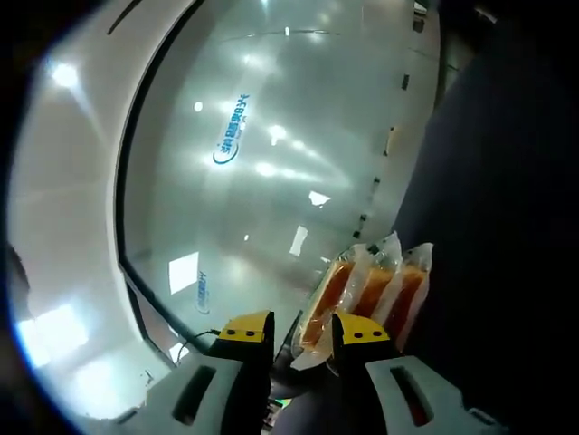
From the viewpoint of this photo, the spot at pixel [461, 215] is 13 cm away.
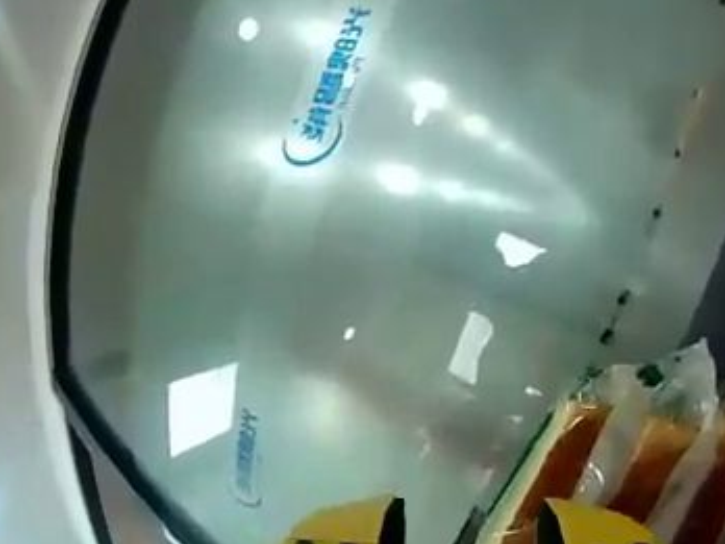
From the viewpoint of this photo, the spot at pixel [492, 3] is 46 cm away.
